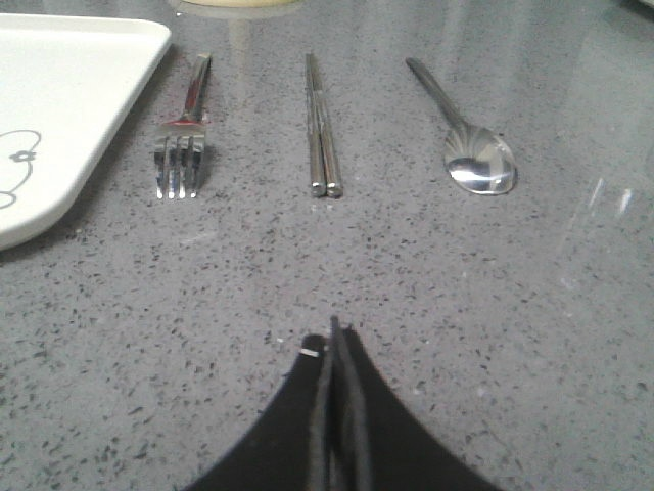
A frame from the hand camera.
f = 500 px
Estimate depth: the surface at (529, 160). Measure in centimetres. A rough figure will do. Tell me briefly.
The depth is 27 centimeters.

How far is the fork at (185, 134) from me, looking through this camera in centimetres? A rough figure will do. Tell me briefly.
Around 25 centimeters.

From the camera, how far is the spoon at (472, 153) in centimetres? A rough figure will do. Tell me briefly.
The camera is 27 centimeters from the spoon at (472, 153).

